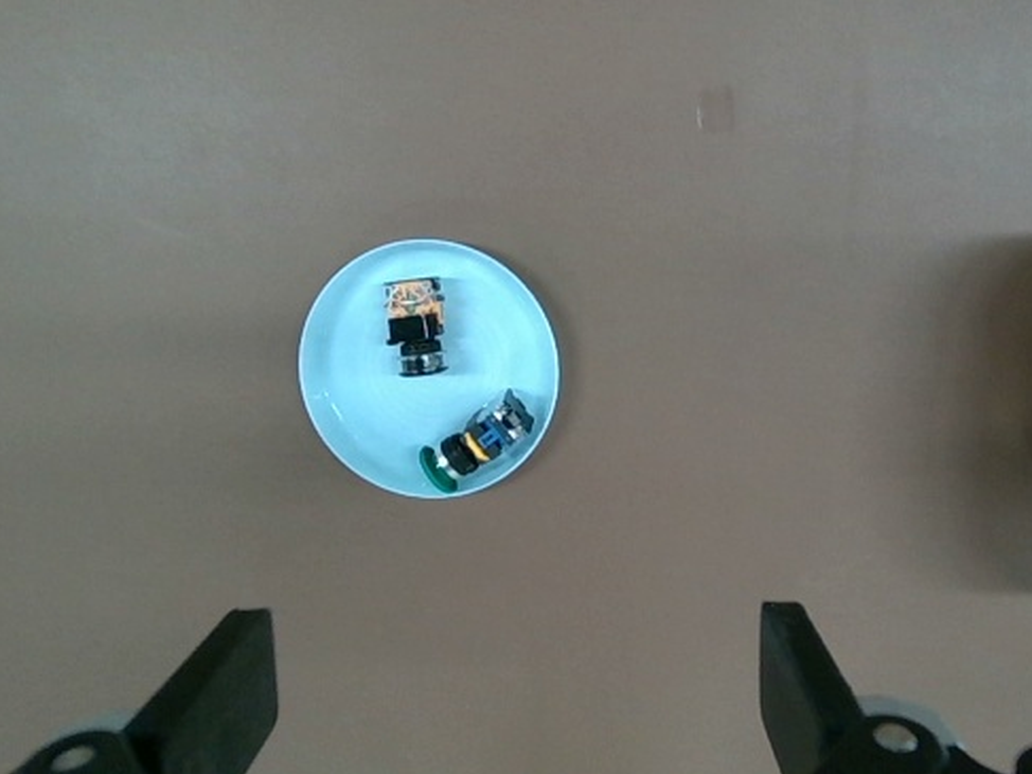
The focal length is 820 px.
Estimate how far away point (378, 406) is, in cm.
59.9
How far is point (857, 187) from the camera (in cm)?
56.0
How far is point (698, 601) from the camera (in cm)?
60.5
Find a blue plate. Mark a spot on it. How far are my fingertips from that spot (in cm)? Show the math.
Where the fingertips would meet: pixel (523, 621), depth ≈ 16.4 cm
Blue plate: pixel (378, 416), depth ≈ 60.0 cm
Forward = object depth - fingertip depth = 60.0 - 16.4 = 43.6 cm
Right of the fingertips ≈ -13.3 cm
Down from the fingertips ≈ 1.5 cm
Total distance = √(forward² + right² + down²) = √(43.6² + (-13.3)² + 1.5²) = 45.6 cm
